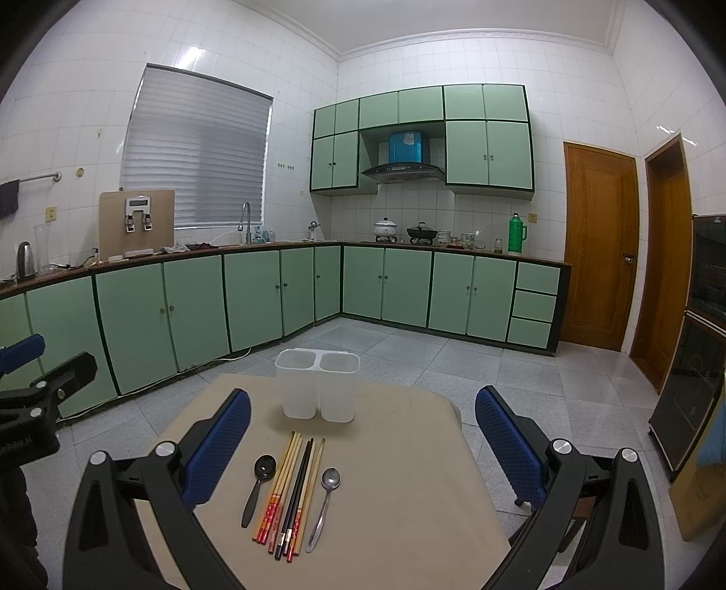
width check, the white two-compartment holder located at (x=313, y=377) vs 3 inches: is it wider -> yes
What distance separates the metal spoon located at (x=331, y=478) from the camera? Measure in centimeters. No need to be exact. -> Approximately 36 centimeters.
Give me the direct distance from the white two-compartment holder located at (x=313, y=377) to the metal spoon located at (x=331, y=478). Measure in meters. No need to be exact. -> Around 0.18 meters.
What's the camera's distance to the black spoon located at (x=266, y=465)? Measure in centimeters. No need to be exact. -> That's 37 centimeters.
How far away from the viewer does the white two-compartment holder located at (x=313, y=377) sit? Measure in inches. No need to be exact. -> Around 19 inches.
